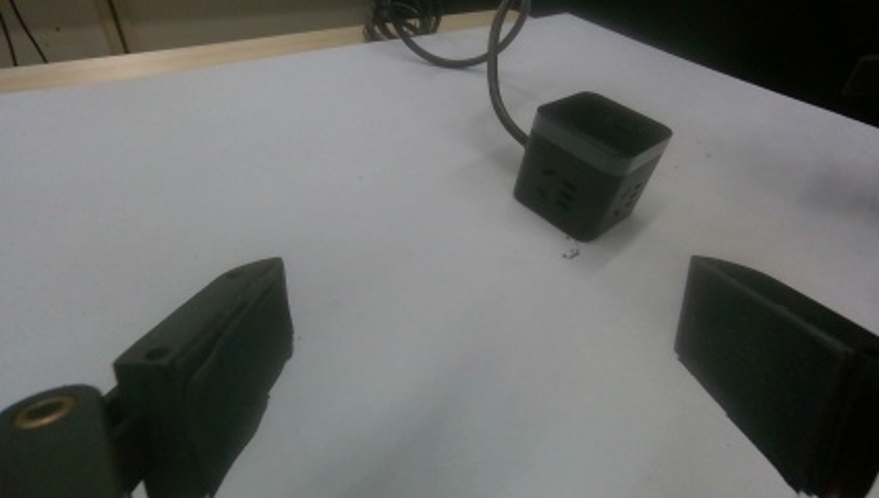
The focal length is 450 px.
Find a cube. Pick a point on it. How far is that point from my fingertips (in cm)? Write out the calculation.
Where the fingertips would meet: pixel (478, 279), depth ≈ 11.4 cm
Cube: pixel (591, 167), depth ≈ 22.7 cm
Ahead = object depth - fingertip depth = 22.7 - 11.4 = 11.3 cm
Right of the fingertips ≈ 6.7 cm
Down from the fingertips ≈ -4.9 cm
Total distance = √(ahead² + right² + down²) = √(11.3² + 6.7² + (-4.9)²) = 14.0 cm
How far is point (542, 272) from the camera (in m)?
0.232
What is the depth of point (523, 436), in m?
0.166
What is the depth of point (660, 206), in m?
0.295
